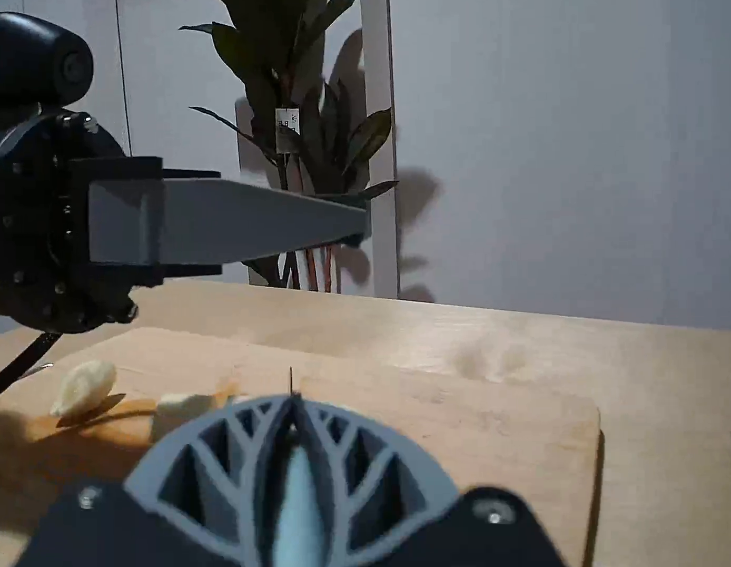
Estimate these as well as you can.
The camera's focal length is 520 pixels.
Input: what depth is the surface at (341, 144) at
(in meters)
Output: 1.493 m or so.
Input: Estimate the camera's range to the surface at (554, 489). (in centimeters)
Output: The surface at (554, 489) sits about 21.3 cm away.
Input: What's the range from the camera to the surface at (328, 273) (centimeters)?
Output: I'd say 159.9 cm.
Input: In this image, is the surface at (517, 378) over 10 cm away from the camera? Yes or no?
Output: Yes
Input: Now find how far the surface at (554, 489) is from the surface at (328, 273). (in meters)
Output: It comes to 1.403 m.
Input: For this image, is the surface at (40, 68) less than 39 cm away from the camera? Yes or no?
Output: Yes
